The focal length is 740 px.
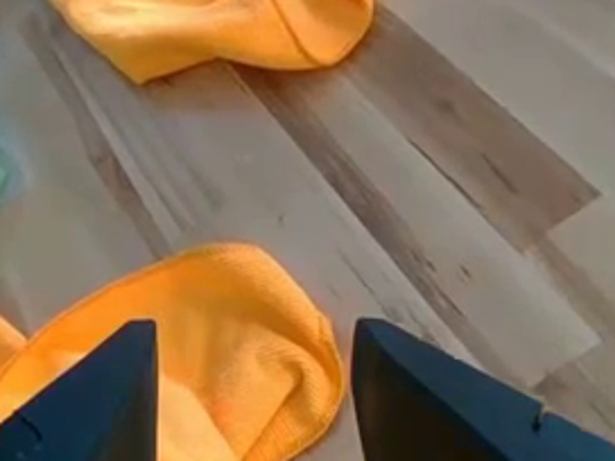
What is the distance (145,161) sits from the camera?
0.43 m

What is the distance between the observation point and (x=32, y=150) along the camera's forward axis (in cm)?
45.9

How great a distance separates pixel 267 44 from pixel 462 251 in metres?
0.15

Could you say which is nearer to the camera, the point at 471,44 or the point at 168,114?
the point at 471,44

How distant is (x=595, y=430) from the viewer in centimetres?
30.0

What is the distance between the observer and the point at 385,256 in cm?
35.7

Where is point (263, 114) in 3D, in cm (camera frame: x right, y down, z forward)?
(-2.6, -6.6, 41.6)

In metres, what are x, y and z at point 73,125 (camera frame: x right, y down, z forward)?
(-0.151, -0.068, 0.459)

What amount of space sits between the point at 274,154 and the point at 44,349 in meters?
0.16

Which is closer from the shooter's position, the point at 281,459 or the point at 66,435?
the point at 66,435

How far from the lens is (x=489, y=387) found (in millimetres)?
85

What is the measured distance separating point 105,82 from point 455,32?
219 millimetres

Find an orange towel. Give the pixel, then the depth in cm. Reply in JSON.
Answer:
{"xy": [218, 337], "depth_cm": 35.2}

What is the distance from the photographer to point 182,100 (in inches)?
17.28

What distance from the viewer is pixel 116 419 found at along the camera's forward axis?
0.07 m

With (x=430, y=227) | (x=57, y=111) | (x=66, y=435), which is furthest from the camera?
(x=57, y=111)

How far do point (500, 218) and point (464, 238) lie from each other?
18mm

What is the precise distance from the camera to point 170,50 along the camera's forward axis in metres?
0.43
